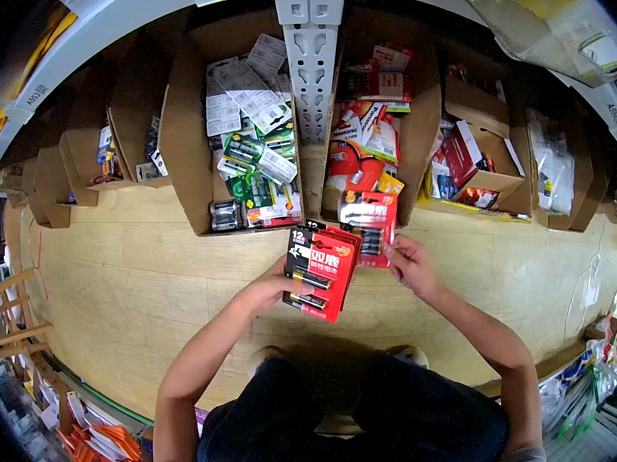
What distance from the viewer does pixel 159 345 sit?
52.1 centimetres

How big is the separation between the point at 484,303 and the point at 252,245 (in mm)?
610

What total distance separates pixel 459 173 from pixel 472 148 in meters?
0.070

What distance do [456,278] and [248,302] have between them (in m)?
0.478

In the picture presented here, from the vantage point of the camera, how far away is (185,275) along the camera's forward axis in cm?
50.7

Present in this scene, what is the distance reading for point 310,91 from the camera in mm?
274

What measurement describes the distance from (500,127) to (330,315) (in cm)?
56.5

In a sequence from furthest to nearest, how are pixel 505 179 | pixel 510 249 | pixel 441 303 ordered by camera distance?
1. pixel 510 249
2. pixel 505 179
3. pixel 441 303

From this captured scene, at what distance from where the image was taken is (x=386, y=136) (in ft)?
1.416

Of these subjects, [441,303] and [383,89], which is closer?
[441,303]

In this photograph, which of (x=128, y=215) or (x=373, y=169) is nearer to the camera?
(x=373, y=169)

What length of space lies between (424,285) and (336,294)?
0.135m

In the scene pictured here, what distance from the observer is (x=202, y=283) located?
0.507 m

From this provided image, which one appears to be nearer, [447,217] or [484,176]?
[484,176]

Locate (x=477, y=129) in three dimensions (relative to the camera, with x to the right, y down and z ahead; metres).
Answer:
(0.367, -0.231, 0.390)

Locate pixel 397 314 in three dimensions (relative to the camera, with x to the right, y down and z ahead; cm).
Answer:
(20.2, 19.0, 49.0)

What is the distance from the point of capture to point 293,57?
0.667 ft

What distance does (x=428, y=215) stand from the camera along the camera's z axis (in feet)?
1.590

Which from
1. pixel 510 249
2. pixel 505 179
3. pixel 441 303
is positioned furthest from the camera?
pixel 510 249

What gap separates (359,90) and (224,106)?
28.4cm

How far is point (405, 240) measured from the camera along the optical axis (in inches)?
13.40

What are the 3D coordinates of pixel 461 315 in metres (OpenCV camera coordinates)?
(0.221, 0.122, 0.277)

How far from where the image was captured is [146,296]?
1.717ft
